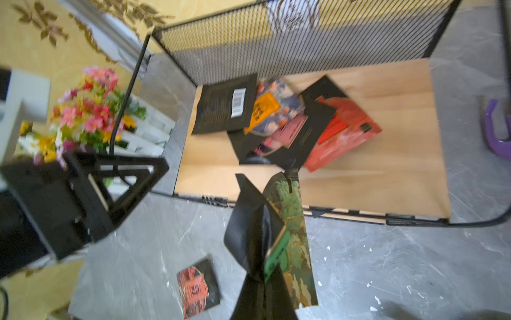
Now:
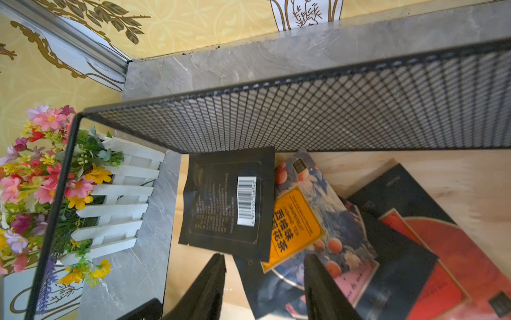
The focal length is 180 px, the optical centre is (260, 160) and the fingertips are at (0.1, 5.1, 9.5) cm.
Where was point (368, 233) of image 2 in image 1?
[304, 104]
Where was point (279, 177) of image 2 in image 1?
[259, 89]
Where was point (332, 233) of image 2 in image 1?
[284, 105]
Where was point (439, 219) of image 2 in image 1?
[343, 97]
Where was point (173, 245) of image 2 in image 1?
[187, 141]
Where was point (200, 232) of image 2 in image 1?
[206, 125]
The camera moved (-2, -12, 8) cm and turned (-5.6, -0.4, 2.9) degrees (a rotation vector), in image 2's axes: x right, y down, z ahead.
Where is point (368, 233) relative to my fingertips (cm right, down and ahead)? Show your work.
Same point in image 1: (304, 104)
Lens distortion: small
Without the rotation = (304, 104) rotated by (5.6, 0.4, -2.9) degrees = (304, 82)
Parallax in y = 82 − 233 = -151 px
Pixels from centre = 82 − 160 = -78 px
Depth = (focal length × move down − pixels from centre × move ahead) / parallax = (180 × (-12) − (-78) × 8) / (-151) = (-2160 − (-624)) / (-151) = -1536 / (-151) = 10.2 cm
Right of the camera ≈ 6.1 cm
Down from the camera ≈ 3.8 cm
Offset = (right, down, depth) − fingertips = (6.1, 3.8, 10.2) − (0.1, 5.1, 9.5) = (6.0, -1.3, 0.7) cm
Between the fingers? no
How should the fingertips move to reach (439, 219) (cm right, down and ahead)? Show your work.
Same point in image 1: (343, 97)
Lens distortion: small
Without the rotation = (343, 97) rotated by (5.6, 0.4, -2.9) degrees = (344, 72)
Parallax in y = 72 − 219 = -147 px
Pixels from centre = 72 − 160 = -88 px
Depth = (focal length × move down − pixels from centre × move ahead) / parallax = (180 × (-12) − (-88) × 8) / (-147) = (-2160 − (-704)) / (-147) = -1456 / (-147) = 9.9 cm
Right of the camera ≈ 9.9 cm
Down from the camera ≈ 3.0 cm
Offset = (right, down, depth) − fingertips = (9.9, 3.0, 9.9) − (0.1, 5.1, 9.5) = (9.8, -2.1, 0.4) cm
Between the fingers? no
